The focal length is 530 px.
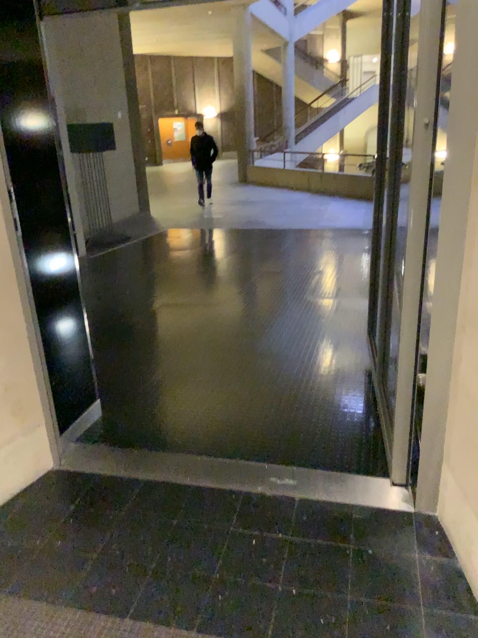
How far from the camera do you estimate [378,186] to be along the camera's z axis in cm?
227

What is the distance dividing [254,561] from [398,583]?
43cm

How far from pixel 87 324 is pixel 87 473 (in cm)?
71

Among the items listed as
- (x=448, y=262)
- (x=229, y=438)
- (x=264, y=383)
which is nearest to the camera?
(x=448, y=262)

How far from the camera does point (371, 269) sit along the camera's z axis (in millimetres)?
2426

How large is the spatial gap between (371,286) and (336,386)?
1.99 ft

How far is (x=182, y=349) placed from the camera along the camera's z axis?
130 inches

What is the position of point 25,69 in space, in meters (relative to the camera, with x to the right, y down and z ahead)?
(-0.77, -0.87, 1.90)

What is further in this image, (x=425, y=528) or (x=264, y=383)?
(x=264, y=383)

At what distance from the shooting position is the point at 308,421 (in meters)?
2.45

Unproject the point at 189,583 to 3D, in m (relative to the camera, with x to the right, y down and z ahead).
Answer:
(-0.15, 0.81, 1.57)

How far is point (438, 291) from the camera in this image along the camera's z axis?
1547 mm

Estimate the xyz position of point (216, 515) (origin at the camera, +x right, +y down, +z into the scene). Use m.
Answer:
(-0.07, 0.71, 1.84)

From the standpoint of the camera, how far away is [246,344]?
10.9 ft

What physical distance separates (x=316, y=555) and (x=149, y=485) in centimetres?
69

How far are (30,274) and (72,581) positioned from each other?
1.07 metres

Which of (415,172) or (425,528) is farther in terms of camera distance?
(425,528)

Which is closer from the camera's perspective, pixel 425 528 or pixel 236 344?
pixel 425 528

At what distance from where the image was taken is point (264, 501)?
190 centimetres

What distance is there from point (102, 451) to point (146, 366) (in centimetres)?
91

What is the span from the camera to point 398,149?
2189mm

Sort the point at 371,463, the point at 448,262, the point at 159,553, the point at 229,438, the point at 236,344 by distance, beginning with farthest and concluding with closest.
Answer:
the point at 236,344, the point at 229,438, the point at 371,463, the point at 159,553, the point at 448,262

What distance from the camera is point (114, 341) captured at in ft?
10.2
